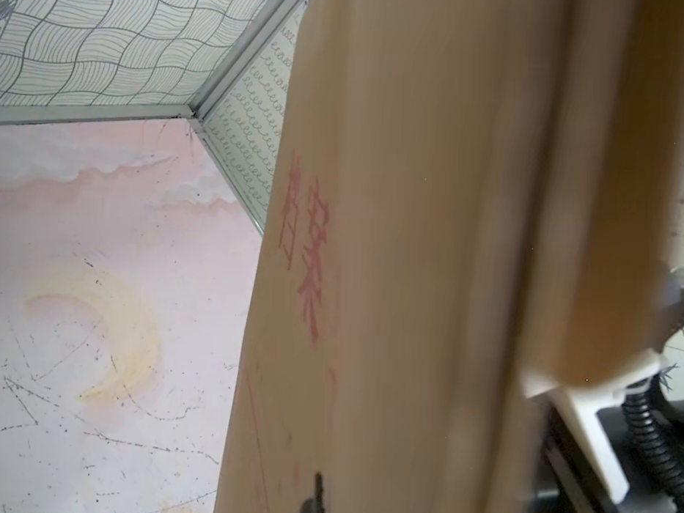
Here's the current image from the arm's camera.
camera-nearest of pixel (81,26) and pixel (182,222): pixel (81,26)
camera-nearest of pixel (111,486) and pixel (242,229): pixel (111,486)
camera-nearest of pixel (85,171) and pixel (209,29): pixel (85,171)
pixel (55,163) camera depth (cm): 60.2
